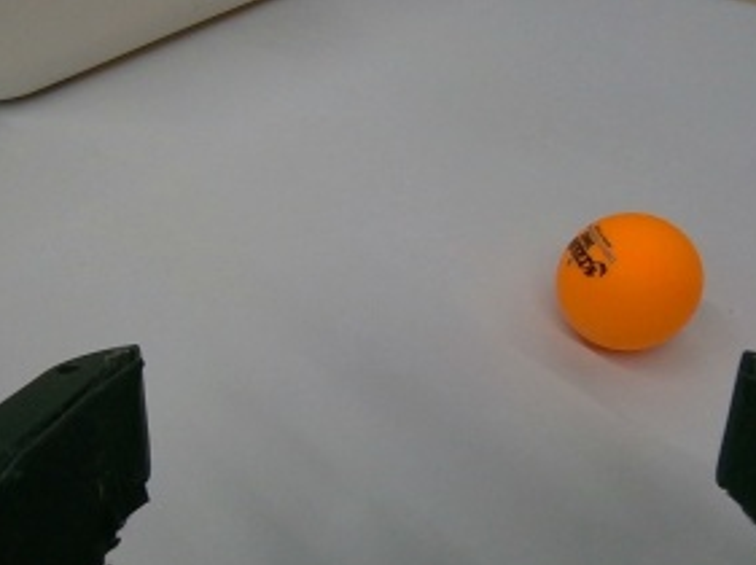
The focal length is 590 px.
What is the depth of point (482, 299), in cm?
19.4
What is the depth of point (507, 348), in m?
0.180
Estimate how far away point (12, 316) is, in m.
0.203
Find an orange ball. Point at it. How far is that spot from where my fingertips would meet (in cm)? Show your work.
Where the fingertips would meet: pixel (419, 354), depth ~ 11.2 cm
Orange ball: pixel (628, 273), depth ~ 15.4 cm
Ahead = object depth - fingertip depth = 15.4 - 11.2 = 4.2 cm
Right of the fingertips ~ 5.9 cm
Down from the fingertips ~ -1.9 cm
Straight-line distance = sqrt(ahead**2 + right**2 + down**2) = sqrt(4.2**2 + 5.9**2 + (-1.9)**2) = 7.5 cm
